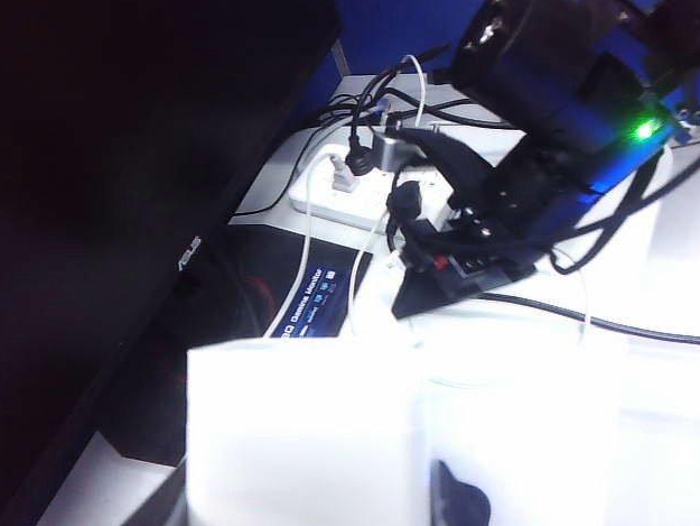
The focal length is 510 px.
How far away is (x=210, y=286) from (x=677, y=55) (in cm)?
38.1

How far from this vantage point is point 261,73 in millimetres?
433

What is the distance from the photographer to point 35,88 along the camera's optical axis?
26.9cm

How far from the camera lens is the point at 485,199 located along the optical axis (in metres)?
0.304

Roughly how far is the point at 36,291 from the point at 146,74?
0.485 feet

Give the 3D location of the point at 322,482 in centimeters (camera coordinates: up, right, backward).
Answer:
(-3.5, -0.4, -8.1)

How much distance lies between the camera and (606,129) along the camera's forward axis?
23.9 centimetres

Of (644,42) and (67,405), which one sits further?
(67,405)

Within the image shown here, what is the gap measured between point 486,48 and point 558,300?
10.60 inches

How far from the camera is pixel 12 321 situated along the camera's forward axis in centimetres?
28.0

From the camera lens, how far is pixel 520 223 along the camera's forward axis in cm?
29.1

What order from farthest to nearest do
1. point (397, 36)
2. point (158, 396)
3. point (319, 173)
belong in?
point (397, 36) → point (319, 173) → point (158, 396)

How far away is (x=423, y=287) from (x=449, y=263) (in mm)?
41

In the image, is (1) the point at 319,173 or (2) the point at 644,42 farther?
(1) the point at 319,173

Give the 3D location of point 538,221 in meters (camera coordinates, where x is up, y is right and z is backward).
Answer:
(0.024, 0.107, -0.286)

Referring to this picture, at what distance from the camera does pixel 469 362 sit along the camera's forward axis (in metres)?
0.424

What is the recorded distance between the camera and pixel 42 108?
0.274 metres

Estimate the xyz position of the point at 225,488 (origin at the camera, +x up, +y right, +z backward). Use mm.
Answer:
(-36, -20, -83)

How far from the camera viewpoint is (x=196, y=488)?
0.278 feet

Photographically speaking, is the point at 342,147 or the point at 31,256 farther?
the point at 342,147

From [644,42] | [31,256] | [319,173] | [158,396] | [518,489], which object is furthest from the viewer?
[319,173]

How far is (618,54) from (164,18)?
0.891 feet

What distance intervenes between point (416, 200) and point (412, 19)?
34.9 cm
